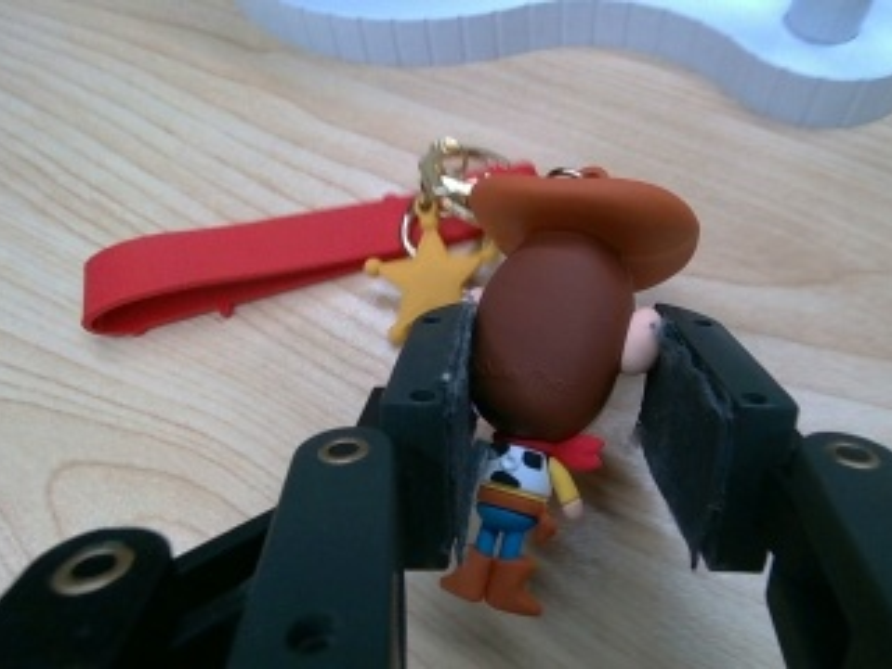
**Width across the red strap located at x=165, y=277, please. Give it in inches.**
0.7 in

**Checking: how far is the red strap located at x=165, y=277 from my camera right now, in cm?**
13.1 cm

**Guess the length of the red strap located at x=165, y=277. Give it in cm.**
7.0 cm

